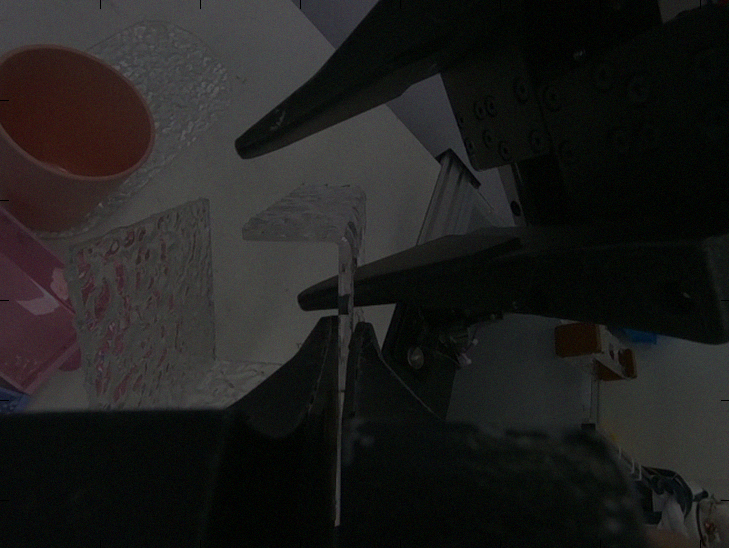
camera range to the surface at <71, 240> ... 14.4 inches.
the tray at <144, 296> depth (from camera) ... 6.3 inches.
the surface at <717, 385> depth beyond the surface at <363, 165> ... 17.2 inches.
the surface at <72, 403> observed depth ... 13.3 inches.
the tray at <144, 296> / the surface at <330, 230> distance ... 3.1 inches.
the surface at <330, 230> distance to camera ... 5.0 inches.
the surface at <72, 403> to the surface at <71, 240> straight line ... 5.1 inches.
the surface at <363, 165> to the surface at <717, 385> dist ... 40.7 inches.
